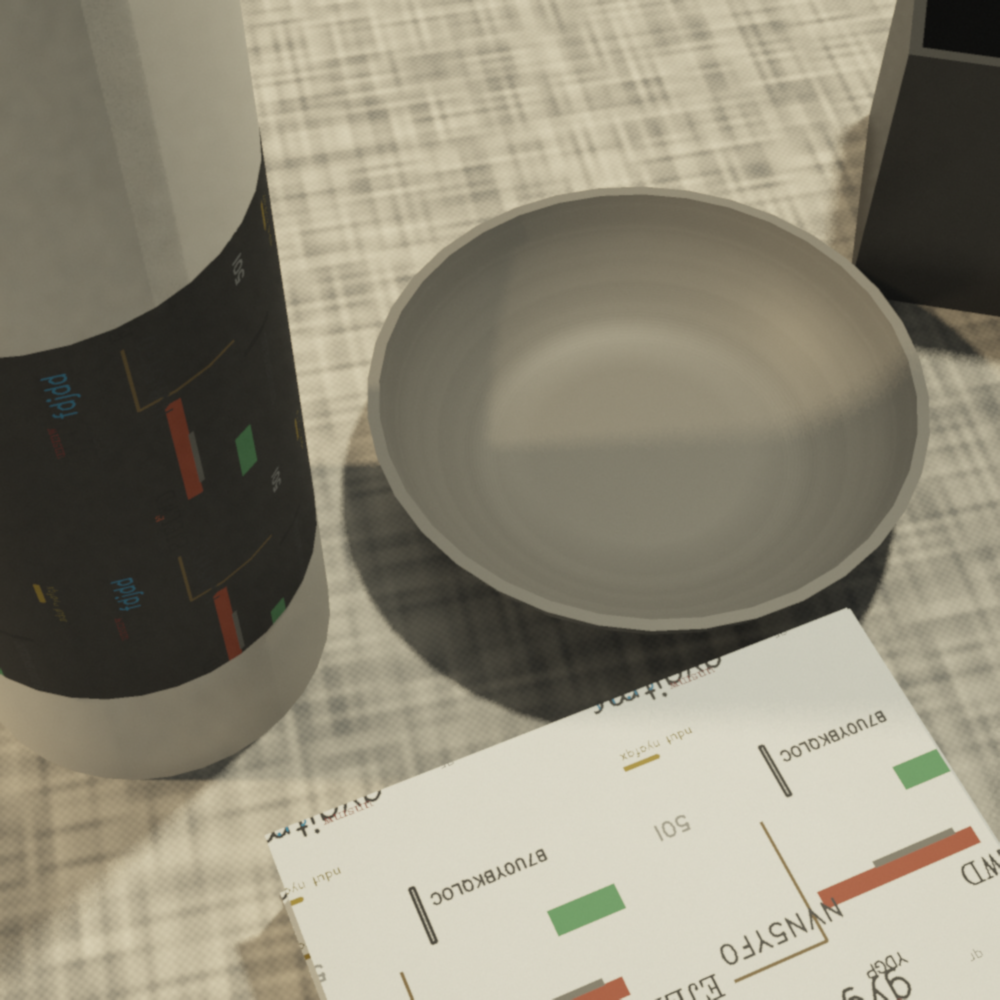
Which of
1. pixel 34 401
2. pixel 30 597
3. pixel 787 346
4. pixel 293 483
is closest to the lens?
pixel 34 401

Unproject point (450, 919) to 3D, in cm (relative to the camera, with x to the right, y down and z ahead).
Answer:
(-1.0, 8.5, 35.1)

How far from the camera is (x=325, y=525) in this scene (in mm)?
445

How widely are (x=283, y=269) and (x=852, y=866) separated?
0.240 metres

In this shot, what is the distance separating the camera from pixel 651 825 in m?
0.363

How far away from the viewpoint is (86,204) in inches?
10.15

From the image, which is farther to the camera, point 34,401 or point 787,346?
point 787,346

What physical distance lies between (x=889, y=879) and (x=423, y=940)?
97 millimetres

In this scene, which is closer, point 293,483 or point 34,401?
point 34,401

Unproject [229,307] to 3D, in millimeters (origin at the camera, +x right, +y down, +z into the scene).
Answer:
(-47, -34, 301)

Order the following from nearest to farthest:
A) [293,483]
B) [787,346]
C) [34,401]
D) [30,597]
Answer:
[34,401] → [30,597] → [293,483] → [787,346]

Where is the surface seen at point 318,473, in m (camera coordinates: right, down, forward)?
(-0.048, -0.007, 0.455)

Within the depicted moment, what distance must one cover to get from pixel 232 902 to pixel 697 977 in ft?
0.356

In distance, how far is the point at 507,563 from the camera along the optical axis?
1.391 feet

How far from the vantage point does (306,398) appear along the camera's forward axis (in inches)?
18.46

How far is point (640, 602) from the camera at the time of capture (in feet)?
1.379

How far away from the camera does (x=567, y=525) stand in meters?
0.441

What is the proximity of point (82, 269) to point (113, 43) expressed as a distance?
0.131 ft

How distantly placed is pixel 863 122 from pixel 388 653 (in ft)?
0.766

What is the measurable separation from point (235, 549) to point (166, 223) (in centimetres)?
9.4

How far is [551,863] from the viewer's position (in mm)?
358

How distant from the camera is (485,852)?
359 mm
